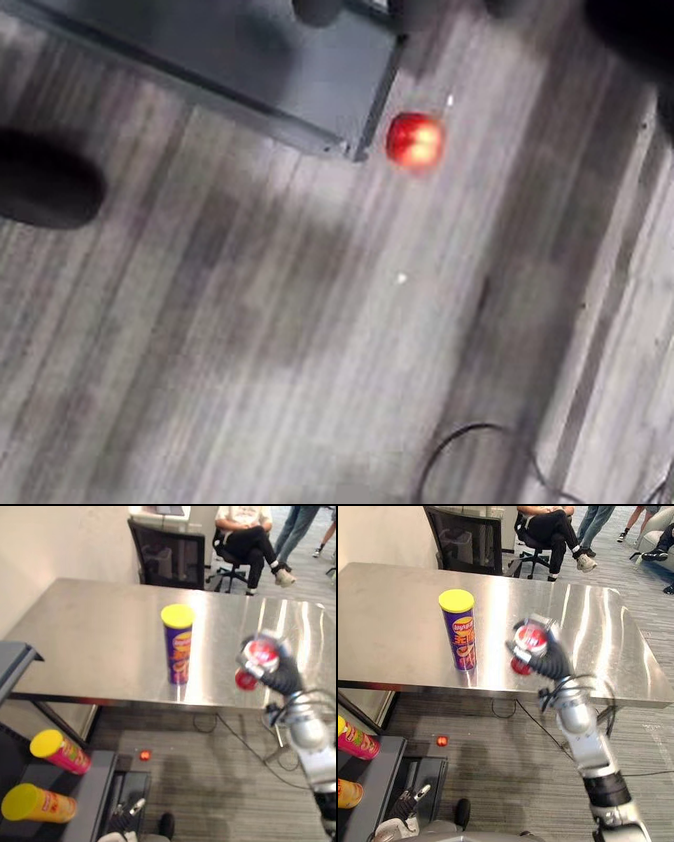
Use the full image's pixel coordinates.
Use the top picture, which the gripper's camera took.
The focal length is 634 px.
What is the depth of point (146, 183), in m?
0.591
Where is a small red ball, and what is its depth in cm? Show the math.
Pixel: (414, 141)
Endpoints: (415, 112), (415, 173)
Span in pixels = 173 - 112 = 61 px
Actual span ~ 6.3 cm
Depth = focal length * actual span / span in pixels = 634 * 6.3 / 61 = 65.5 cm
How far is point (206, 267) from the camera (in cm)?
61.9
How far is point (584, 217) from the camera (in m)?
0.824
